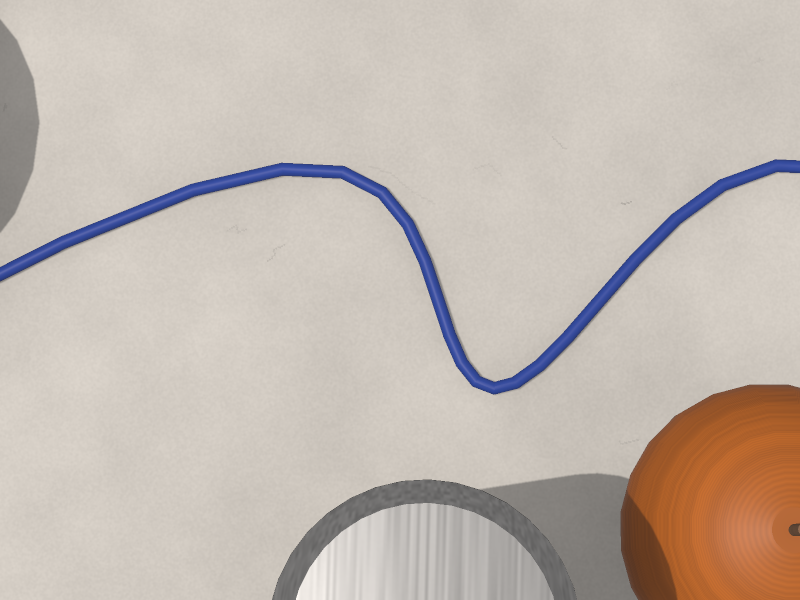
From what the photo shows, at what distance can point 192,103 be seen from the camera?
48.3 cm

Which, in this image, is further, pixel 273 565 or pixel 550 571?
pixel 273 565

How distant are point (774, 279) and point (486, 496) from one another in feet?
0.524

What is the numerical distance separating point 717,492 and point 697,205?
0.087m

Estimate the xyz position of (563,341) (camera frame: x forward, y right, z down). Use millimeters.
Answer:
(473, 38, 10)

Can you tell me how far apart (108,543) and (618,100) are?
160 mm

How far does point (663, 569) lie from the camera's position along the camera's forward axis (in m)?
0.422

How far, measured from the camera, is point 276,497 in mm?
471

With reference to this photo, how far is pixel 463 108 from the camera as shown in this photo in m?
0.483

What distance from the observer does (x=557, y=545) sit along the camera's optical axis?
18.49 inches

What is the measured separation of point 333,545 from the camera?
0.337m

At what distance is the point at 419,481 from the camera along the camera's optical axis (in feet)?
1.122

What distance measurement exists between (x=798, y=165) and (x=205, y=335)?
0.478 feet

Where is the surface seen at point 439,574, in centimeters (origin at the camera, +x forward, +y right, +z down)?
(33.6, 0.7, 4.6)

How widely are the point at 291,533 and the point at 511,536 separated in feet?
0.463

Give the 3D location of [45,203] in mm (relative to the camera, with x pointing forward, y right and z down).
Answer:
(480, -84, -23)

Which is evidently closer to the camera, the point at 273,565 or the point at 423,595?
the point at 423,595

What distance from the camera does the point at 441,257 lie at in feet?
1.569

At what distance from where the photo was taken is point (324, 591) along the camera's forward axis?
336 millimetres

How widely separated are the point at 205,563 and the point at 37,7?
0.139 m
